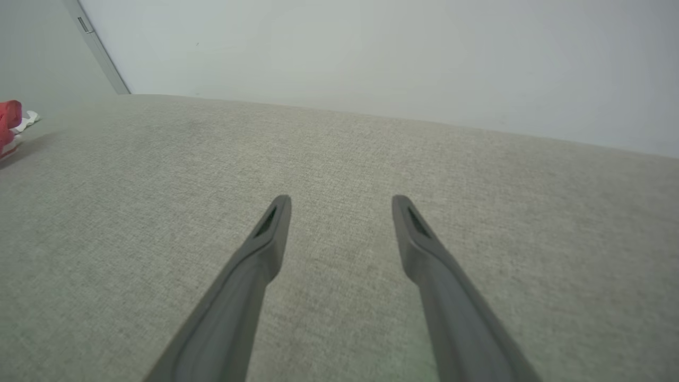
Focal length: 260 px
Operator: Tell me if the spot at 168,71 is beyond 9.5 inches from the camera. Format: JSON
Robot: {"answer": true}
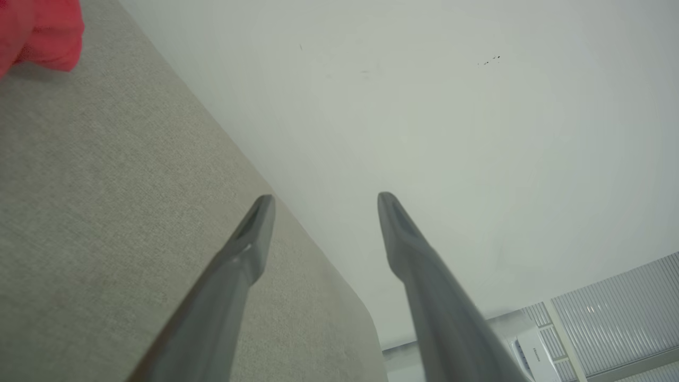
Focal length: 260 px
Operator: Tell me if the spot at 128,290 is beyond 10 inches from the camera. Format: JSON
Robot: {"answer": false}
